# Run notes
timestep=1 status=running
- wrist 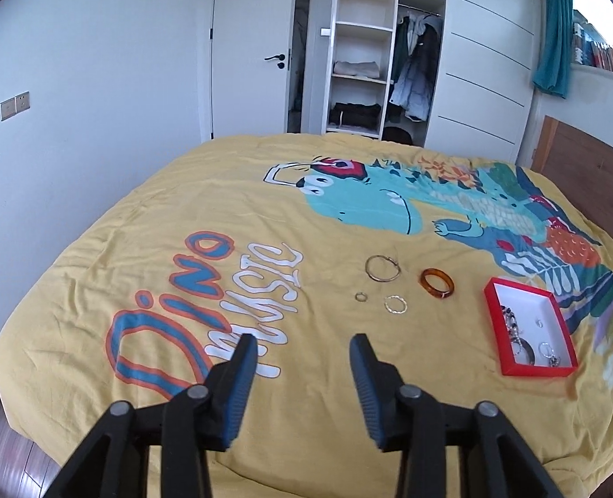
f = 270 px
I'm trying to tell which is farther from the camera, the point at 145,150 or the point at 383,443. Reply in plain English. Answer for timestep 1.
Farther: the point at 145,150
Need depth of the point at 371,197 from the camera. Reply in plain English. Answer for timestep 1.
About 76.0 centimetres from the camera.
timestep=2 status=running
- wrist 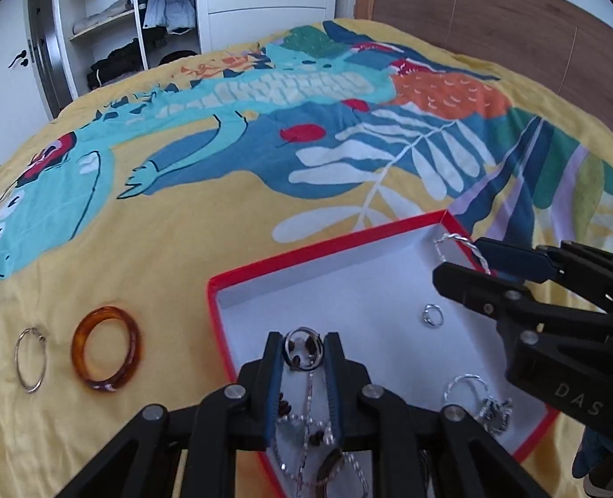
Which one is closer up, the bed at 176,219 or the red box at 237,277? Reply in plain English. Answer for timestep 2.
The red box, it seems.
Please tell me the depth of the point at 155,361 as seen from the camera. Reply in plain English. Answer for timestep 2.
Somewhere near 16.4 centimetres.
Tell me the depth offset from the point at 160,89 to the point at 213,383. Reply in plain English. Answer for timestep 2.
About -36.7 centimetres.
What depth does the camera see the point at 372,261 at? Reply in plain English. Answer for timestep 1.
That's 53.5 centimetres.
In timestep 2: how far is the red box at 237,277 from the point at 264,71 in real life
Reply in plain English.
Just about 60.4 centimetres.
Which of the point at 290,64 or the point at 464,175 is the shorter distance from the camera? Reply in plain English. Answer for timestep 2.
The closer one is the point at 464,175.
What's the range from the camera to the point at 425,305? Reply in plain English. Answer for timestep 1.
It's 44.7 centimetres away.
